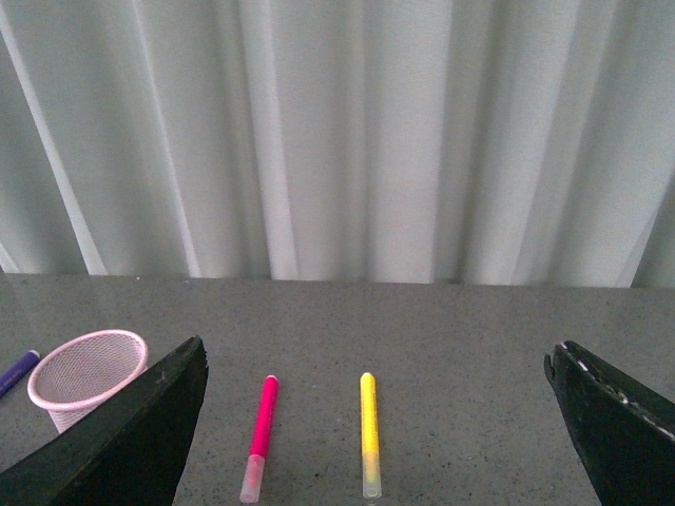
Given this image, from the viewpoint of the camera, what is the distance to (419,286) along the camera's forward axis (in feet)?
2.070

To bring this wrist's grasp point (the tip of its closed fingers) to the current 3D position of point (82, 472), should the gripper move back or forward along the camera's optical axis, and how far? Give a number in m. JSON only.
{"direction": "back", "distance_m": 0.041}

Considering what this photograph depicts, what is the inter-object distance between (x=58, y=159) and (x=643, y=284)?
0.876m

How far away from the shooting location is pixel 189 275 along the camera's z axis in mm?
690

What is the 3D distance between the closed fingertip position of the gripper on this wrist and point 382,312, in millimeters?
481

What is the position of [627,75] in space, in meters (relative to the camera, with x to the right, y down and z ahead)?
(0.354, -0.224, 0.509)

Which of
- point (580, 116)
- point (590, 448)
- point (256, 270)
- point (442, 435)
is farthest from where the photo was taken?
point (256, 270)

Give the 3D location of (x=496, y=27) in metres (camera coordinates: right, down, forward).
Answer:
(0.188, -0.273, 0.493)

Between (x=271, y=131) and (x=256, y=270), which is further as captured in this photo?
(x=256, y=270)

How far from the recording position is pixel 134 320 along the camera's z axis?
56.7 centimetres

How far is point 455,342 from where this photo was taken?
20.44 inches

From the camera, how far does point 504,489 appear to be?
0.354 meters

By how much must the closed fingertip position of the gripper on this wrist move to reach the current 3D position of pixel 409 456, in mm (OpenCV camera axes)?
(58, 160, 282)

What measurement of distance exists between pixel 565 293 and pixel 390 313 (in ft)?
0.865

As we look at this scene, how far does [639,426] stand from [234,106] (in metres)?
0.572

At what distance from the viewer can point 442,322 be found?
555mm

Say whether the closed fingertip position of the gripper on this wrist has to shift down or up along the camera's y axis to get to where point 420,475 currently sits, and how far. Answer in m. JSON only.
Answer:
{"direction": "down", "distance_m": 0.169}

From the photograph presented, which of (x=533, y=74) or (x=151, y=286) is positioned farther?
(x=151, y=286)

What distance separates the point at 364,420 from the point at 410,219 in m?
0.300

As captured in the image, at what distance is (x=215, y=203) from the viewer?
2.009ft

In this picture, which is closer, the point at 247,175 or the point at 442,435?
the point at 442,435

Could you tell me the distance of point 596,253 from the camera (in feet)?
2.052

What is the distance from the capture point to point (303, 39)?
481 millimetres

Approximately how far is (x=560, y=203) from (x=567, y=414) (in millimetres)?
593

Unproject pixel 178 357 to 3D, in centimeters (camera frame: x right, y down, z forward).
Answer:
(-3.3, 2.1, 8.7)

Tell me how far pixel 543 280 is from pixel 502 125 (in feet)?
0.923

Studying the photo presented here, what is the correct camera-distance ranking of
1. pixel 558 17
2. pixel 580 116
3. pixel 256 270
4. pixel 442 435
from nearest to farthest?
pixel 442 435, pixel 558 17, pixel 580 116, pixel 256 270
